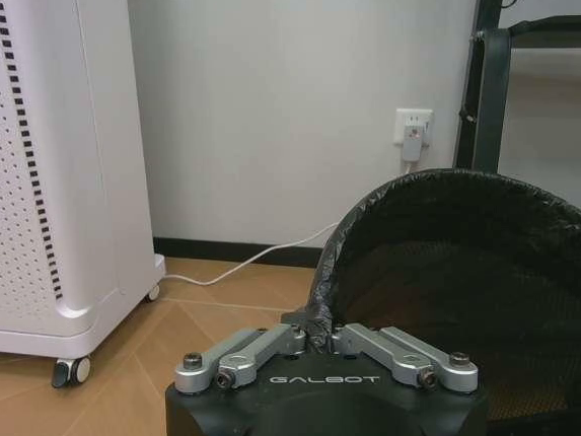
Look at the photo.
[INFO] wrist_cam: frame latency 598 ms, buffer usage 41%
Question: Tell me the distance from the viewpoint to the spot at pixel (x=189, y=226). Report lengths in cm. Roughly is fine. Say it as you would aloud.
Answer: one hundred fifteen centimetres

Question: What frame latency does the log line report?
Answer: The log line reports a frame latency of 598 ms.

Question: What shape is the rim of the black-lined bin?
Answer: Rounded, like a curved arc

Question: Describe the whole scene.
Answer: A dark robotic gripper with silver linkages is in the foreground, in front of a bin lined with a black plastic bag. A white appliance on wheels stands to the left on a wood-look floor, and a white cord runs to a plug on the pale wall behind. Part of a dark-framed rack is visible on the right.

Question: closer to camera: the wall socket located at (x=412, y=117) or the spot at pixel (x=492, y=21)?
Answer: the spot at pixel (x=492, y=21)

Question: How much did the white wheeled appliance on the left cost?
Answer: Can't tell from the photo

